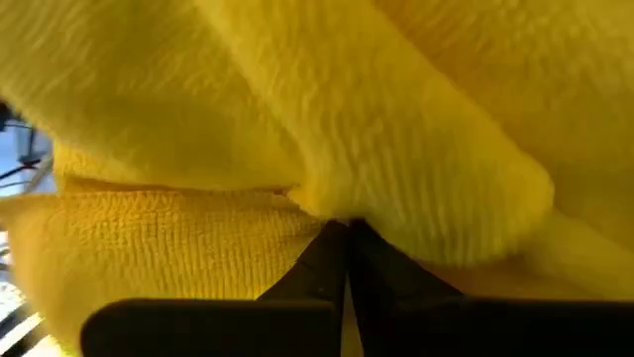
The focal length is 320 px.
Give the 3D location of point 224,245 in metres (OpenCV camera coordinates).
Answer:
(-0.033, 0.022, 0.110)

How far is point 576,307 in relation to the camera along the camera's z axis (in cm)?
3.6

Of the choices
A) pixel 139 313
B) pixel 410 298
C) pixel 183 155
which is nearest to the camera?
pixel 139 313

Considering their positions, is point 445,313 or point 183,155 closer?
point 445,313

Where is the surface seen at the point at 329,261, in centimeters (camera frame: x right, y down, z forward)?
(0.2, 1.8, 7.4)

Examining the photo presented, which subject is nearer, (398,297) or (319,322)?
(319,322)

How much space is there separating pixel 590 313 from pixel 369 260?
44mm

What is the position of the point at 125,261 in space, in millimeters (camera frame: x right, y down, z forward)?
(-67, 28, 110)

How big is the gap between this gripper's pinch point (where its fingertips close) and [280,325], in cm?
7.6

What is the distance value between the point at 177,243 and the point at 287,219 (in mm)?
39

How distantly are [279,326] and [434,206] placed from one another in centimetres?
6.4

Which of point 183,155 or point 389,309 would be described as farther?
point 183,155

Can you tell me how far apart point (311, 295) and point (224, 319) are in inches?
1.09

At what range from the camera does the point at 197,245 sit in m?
0.11

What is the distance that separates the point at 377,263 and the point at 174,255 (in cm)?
7.3

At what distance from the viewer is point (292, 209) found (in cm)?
11.0

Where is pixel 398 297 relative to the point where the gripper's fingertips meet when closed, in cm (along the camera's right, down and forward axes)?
(0.5, 0.3, -5.0)

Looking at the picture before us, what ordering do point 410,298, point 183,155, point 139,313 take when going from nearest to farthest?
point 139,313
point 410,298
point 183,155

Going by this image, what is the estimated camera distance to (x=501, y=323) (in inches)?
1.38

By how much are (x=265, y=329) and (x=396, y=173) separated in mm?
61

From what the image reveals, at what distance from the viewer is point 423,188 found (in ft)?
0.28

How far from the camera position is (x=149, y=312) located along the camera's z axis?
0.03 meters

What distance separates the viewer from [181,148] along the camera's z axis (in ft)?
0.35

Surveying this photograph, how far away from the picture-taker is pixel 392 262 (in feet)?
0.24

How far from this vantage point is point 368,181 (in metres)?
0.09
